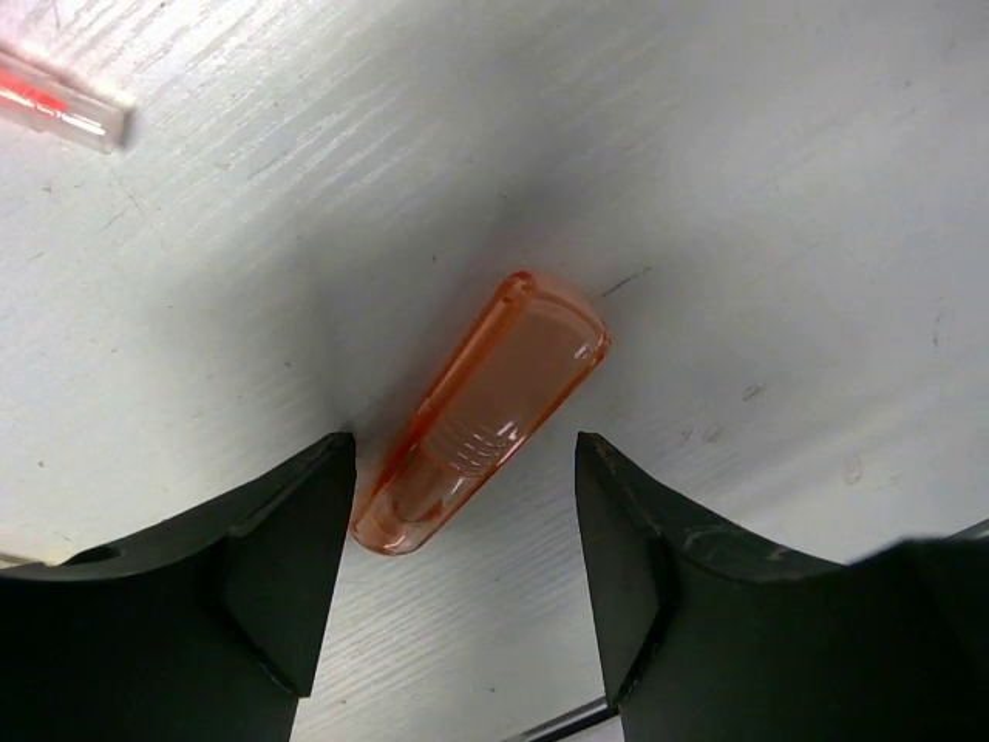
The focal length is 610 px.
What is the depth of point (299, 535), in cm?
10.7
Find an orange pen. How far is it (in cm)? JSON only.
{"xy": [536, 340], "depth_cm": 12.7}
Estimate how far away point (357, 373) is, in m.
0.138
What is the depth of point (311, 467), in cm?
11.6
